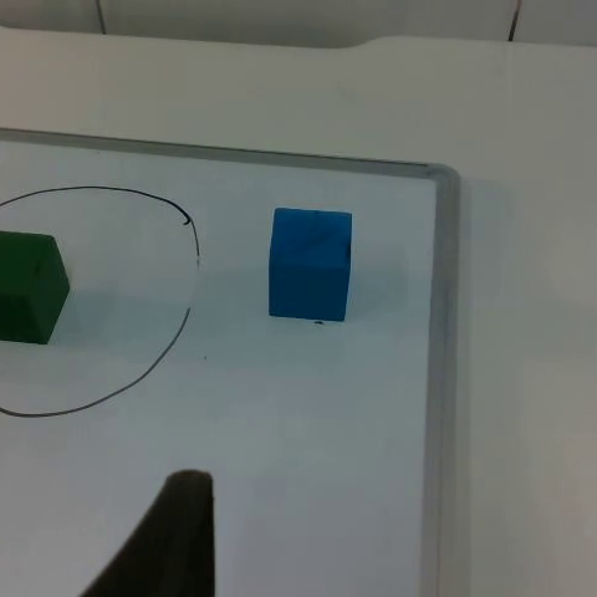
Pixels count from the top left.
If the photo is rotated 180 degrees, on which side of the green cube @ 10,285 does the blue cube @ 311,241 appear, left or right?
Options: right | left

left

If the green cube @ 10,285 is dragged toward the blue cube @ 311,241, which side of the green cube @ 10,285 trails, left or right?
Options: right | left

left

